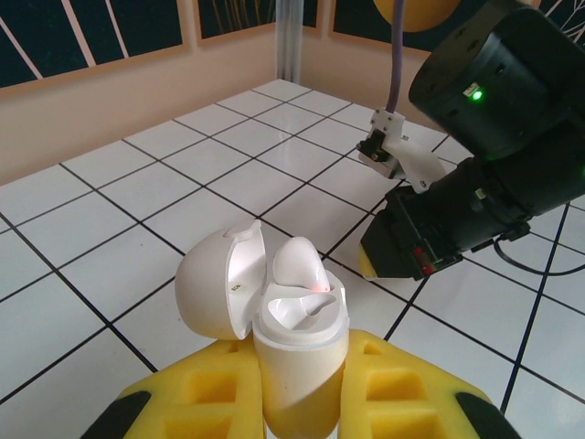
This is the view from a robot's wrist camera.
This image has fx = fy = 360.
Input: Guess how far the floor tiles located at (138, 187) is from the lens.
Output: 48.1 cm.
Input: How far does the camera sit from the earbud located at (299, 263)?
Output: 9.1 cm.
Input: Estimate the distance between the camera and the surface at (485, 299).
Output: 36.1 cm.
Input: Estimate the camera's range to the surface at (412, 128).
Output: 65.5 cm.
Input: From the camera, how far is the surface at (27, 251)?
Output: 38.6 cm.
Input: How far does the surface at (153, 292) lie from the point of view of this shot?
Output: 35.3 cm.
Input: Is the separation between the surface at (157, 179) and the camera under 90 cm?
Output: Yes.
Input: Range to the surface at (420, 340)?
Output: 32.3 cm.
